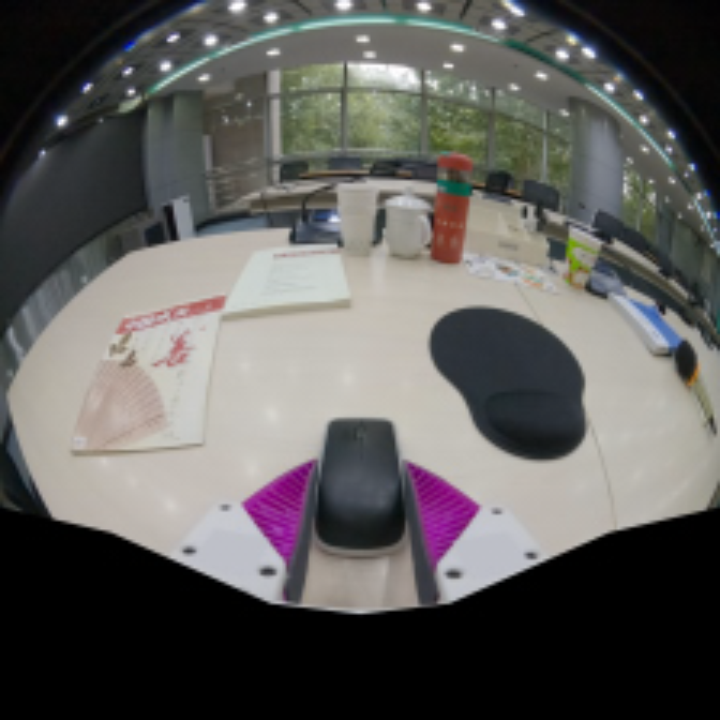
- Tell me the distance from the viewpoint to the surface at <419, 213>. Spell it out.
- Eighteen inches
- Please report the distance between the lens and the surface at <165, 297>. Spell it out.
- Seventeen inches
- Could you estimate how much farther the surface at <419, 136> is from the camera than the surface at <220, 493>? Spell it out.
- One hundred thirty-eight inches
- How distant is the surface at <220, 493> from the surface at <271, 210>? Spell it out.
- Seventy-two inches
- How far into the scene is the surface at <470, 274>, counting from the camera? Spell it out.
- Nineteen inches
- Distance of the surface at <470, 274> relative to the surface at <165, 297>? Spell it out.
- Twenty-three inches
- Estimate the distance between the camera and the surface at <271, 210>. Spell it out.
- Sixty-two inches
